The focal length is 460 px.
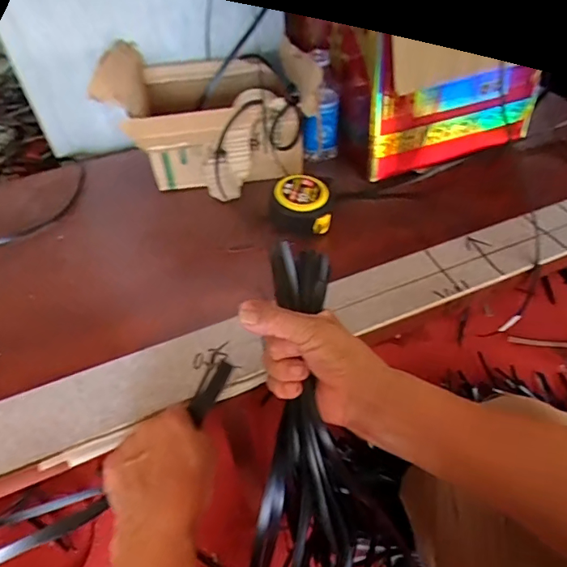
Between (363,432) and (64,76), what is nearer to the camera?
(363,432)

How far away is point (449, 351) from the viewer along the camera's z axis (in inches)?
40.55

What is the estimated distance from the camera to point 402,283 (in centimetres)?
54.9

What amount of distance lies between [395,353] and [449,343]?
0.390ft

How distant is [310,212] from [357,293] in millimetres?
128

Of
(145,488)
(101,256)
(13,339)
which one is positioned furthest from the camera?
(101,256)

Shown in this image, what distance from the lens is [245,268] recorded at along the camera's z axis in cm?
60.3

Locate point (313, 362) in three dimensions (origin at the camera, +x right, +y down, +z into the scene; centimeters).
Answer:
(2.3, 6.1, 35.9)

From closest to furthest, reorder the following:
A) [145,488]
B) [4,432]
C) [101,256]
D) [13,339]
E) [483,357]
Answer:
[145,488], [4,432], [13,339], [101,256], [483,357]

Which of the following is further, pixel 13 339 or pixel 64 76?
pixel 64 76

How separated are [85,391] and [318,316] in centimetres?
26.3

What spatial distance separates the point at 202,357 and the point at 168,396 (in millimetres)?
54

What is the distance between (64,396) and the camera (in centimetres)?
46.9

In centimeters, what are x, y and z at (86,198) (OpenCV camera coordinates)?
(-30.1, -12.9, 70.8)

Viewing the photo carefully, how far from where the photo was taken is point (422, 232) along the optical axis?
0.67 metres

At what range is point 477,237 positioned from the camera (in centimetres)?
60.0

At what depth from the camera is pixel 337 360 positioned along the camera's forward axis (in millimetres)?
349

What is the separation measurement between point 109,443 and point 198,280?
242 millimetres

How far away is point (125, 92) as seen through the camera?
2.156ft

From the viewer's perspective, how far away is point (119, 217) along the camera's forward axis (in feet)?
2.30

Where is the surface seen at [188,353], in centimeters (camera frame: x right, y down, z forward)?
(-10.3, 7.6, 50.5)

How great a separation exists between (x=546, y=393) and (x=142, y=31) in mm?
1013
